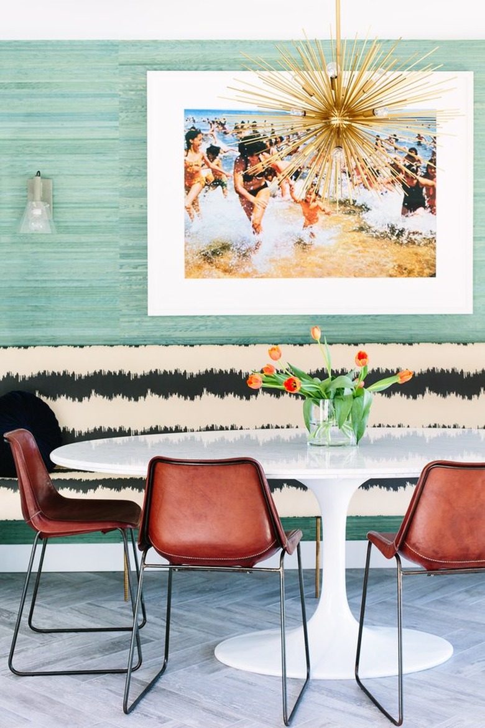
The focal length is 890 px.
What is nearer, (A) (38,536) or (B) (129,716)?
(B) (129,716)

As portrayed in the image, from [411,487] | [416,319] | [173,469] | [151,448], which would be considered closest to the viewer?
[173,469]

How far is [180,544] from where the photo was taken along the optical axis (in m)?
2.46

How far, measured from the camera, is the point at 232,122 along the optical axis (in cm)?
439

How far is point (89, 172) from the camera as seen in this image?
4.39 meters

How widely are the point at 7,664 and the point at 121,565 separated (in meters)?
1.38

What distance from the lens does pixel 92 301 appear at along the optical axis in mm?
4418

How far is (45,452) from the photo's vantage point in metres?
4.11

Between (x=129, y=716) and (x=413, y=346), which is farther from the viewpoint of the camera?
(x=413, y=346)

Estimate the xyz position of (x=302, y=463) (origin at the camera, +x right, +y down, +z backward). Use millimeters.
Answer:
(169, 281, -2516)

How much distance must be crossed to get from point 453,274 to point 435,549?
2.33 m

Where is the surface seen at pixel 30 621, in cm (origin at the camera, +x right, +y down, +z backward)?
(-77, 94, -325)

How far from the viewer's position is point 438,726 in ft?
7.88

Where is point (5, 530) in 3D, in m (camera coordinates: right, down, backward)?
(-1.15, 0.81, -4.33)

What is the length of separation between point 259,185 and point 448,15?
1.17 metres

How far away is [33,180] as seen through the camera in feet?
14.1

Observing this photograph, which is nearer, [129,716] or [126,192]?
[129,716]

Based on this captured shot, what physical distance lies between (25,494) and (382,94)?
1737mm

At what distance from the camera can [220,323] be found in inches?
175

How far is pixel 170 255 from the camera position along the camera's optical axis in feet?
14.5

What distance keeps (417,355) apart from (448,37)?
158cm

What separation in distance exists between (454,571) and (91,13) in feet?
9.80

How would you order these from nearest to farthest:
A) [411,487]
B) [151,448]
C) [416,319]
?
[151,448]
[411,487]
[416,319]
